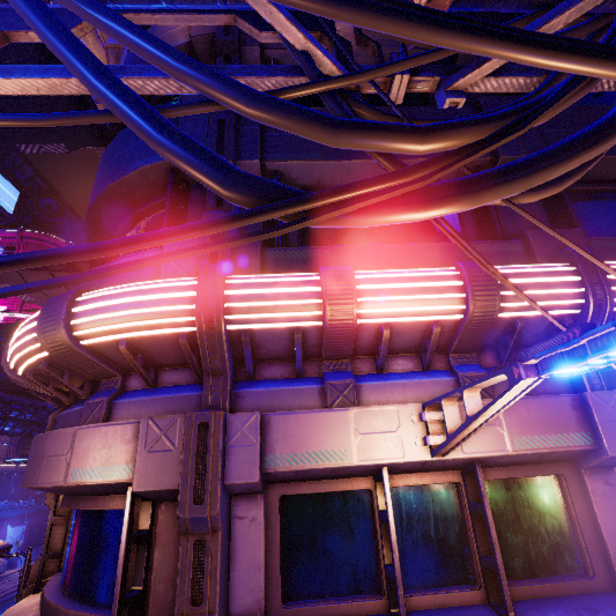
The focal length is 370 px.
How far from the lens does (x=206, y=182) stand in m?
2.08

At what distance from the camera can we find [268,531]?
15.4 ft

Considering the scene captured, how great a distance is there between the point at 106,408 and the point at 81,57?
4291 millimetres

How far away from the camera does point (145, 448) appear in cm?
420

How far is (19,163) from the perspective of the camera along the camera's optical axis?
167 feet

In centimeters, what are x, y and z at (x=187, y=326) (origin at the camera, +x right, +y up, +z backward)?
(-149, -22, -467)

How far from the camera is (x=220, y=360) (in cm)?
473

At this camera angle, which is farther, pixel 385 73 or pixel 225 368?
pixel 225 368

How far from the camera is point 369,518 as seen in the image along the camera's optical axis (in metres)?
4.91

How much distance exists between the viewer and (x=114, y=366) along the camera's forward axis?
17.7ft

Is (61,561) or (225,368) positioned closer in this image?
(225,368)

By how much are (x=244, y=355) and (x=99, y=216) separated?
465 centimetres

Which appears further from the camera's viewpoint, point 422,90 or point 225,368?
point 225,368

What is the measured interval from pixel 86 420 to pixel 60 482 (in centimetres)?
81

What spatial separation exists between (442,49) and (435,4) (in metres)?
0.57

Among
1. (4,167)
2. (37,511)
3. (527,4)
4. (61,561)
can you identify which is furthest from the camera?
(4,167)

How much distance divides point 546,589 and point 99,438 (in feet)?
18.3

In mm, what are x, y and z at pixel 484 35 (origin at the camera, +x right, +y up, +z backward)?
(972, 1497, -1918)

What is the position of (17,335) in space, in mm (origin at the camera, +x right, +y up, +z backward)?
(-4293, -395, -5615)

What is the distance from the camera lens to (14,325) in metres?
32.0

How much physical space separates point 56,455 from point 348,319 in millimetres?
4048

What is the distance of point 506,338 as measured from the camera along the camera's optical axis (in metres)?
5.18

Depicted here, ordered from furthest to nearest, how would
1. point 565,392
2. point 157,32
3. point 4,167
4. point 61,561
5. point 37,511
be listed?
point 4,167, point 37,511, point 157,32, point 61,561, point 565,392
